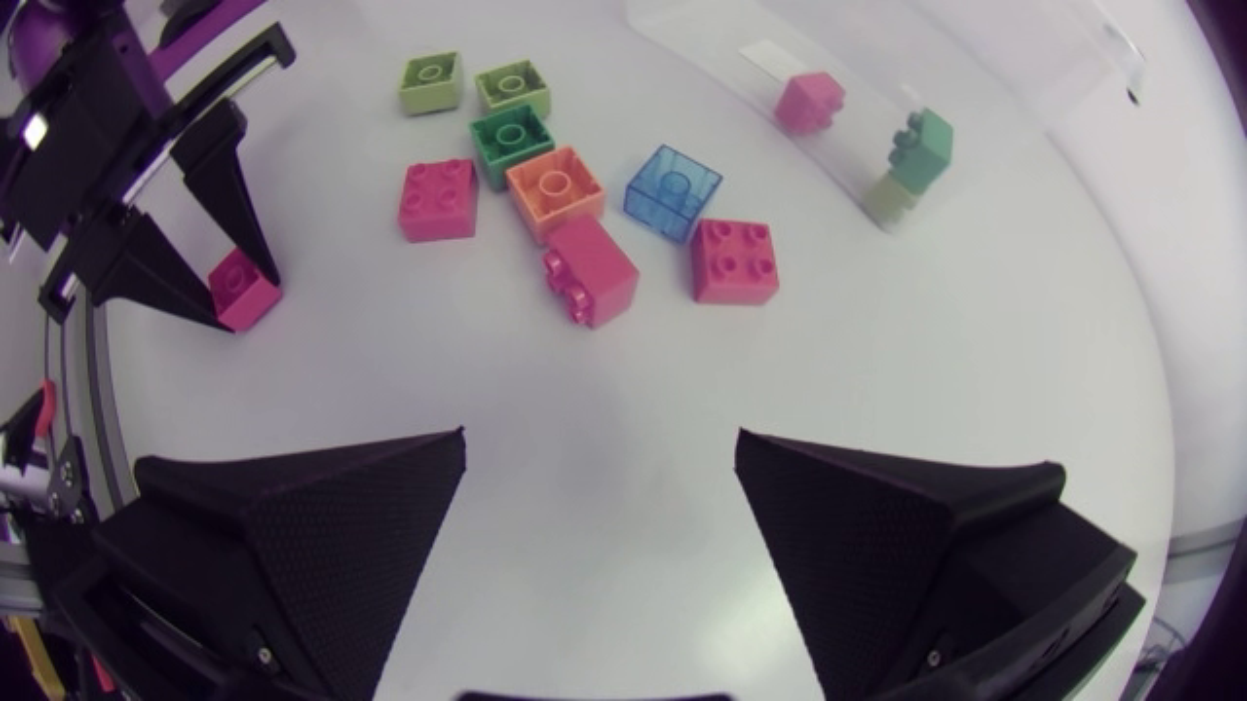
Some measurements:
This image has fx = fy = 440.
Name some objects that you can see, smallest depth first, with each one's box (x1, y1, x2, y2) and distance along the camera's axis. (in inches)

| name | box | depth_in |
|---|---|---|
| teal toy brick | [888, 109, 953, 195] | 6.1 |
| blue translucent toy brick | [624, 146, 723, 243] | 7.1 |
| orange toy brick | [507, 146, 606, 245] | 7.3 |
| teal toy brick | [470, 103, 555, 191] | 7.6 |
| light green toy brick | [861, 175, 920, 230] | 7.6 |
| light green toy brick | [399, 51, 464, 115] | 8.0 |
| teal toy brick | [475, 60, 551, 119] | 8.2 |

